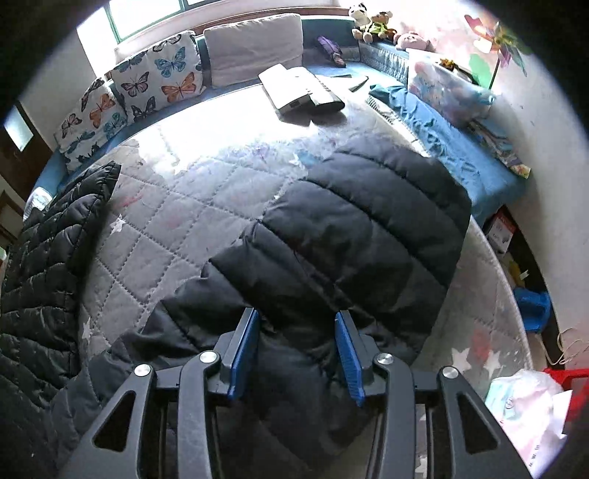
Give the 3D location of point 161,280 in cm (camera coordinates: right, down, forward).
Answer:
(-11.5, 2.0, 16.7)

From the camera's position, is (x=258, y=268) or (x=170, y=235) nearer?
(x=258, y=268)

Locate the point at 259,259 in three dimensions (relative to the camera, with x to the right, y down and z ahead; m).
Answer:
(-0.021, 0.002, 0.129)

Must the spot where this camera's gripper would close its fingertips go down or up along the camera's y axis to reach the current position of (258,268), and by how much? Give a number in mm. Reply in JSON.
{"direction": "up", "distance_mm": 30}

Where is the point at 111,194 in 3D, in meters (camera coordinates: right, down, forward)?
(-0.237, -0.079, 0.211)

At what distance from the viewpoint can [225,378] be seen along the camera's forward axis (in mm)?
64

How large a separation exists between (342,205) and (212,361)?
113 millimetres

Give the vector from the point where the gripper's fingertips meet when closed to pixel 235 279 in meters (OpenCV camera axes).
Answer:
(-0.036, -0.023, -0.002)

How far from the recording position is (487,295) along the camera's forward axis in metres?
0.139

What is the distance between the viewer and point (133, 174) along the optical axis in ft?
0.775

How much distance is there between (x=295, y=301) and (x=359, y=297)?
0.118 ft

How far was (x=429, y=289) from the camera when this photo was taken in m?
0.122

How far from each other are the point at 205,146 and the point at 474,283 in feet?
1.068

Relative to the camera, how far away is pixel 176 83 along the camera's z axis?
1035 mm

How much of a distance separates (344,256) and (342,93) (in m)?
0.299

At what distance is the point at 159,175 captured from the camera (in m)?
0.229

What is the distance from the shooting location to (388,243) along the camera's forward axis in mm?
128

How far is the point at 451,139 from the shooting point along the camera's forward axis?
0.638m

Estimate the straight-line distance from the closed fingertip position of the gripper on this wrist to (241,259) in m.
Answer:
0.048

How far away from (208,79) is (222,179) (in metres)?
1.591

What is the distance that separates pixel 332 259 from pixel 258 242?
0.144ft

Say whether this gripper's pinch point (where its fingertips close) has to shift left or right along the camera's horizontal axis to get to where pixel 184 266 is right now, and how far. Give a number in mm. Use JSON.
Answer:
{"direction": "left", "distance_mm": 93}

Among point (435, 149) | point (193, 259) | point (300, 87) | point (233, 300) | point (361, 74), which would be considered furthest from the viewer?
point (361, 74)

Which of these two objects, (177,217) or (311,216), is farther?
(177,217)

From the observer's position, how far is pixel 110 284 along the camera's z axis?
165 mm

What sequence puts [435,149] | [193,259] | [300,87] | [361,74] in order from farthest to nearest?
1. [361,74]
2. [435,149]
3. [300,87]
4. [193,259]

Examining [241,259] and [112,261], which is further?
[112,261]
